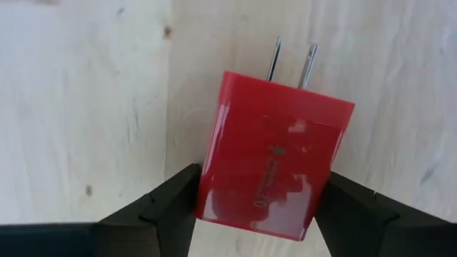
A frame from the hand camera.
How broad is the red charger block in mm? Just the number. -> 44
